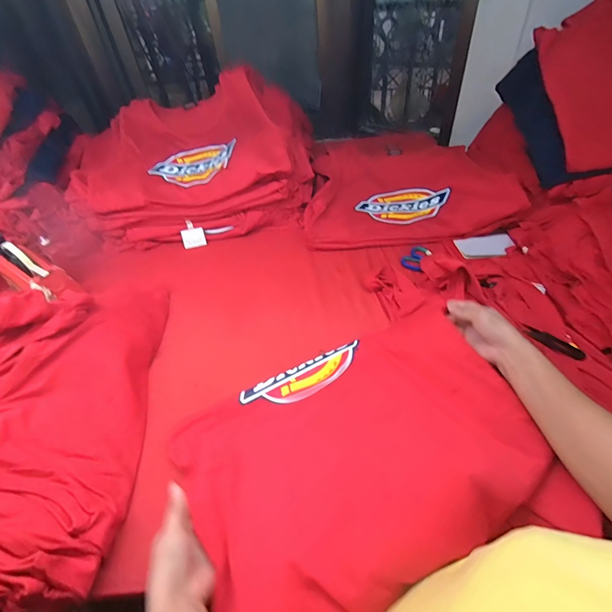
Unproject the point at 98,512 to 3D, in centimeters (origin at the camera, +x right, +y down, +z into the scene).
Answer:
(-27.0, 26.9, 45.4)

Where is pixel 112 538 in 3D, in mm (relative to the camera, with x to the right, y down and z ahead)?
(-248, 297, 448)

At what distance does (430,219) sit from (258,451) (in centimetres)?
63.9

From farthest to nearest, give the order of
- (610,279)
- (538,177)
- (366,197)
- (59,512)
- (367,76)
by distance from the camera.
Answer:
1. (367,76)
2. (366,197)
3. (538,177)
4. (610,279)
5. (59,512)

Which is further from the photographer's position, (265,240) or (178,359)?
(265,240)

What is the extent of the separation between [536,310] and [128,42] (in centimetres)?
157.6

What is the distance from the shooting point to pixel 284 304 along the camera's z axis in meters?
0.726

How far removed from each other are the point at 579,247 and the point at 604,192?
124mm

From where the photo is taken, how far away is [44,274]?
71.0cm

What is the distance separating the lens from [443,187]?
0.864 meters

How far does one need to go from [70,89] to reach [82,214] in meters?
0.890

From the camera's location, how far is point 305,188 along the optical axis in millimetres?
844

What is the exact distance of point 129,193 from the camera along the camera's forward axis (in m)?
0.820

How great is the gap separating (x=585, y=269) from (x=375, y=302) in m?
0.372

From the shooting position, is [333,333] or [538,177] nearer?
[333,333]

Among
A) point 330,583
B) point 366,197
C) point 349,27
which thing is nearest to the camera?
point 330,583

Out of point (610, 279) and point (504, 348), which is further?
point (610, 279)

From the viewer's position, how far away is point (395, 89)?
1458 millimetres

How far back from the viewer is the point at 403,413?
503 millimetres

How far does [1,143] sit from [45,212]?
0.173 m

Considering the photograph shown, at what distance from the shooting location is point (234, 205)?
0.843 meters

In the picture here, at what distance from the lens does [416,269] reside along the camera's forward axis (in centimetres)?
74.4

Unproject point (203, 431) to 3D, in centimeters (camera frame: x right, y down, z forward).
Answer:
(-15.7, 19.2, 53.6)
